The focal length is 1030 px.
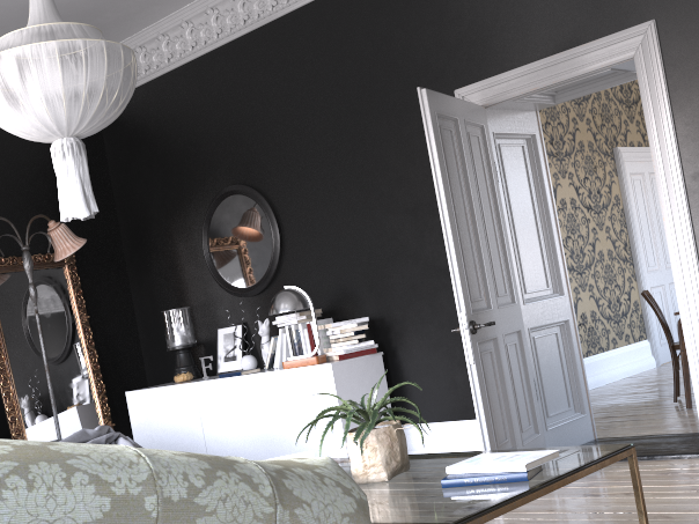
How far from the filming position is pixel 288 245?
8.09 meters

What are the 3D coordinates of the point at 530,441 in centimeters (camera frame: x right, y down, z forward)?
(113, 112, 644)

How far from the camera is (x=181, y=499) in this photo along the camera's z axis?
141 centimetres

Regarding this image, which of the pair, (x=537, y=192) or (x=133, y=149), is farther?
(x=133, y=149)

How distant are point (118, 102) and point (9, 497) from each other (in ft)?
12.4

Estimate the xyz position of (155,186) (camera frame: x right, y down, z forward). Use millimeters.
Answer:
(-1725, -669, 9095)

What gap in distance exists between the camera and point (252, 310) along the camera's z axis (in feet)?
27.6

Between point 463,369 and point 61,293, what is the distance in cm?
375

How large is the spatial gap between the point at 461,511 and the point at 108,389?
665 centimetres

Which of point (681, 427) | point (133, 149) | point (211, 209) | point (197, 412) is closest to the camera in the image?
point (681, 427)

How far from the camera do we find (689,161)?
6.01 m

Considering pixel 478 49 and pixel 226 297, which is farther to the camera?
pixel 226 297

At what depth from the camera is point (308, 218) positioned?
7.93 m

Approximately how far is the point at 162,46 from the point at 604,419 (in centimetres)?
479

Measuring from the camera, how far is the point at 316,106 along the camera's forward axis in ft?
25.6

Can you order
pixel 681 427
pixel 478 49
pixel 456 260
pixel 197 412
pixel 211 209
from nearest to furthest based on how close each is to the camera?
pixel 456 260
pixel 478 49
pixel 681 427
pixel 197 412
pixel 211 209

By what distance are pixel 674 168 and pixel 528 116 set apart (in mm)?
1491

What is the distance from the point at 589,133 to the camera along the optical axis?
11.6 meters

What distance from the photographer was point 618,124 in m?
12.2

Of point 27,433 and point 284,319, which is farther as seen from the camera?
point 27,433

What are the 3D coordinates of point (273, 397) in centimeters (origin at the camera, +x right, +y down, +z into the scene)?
(-55, 98, 740)

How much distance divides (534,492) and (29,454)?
2.07 metres

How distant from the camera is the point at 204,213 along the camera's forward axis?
28.6ft
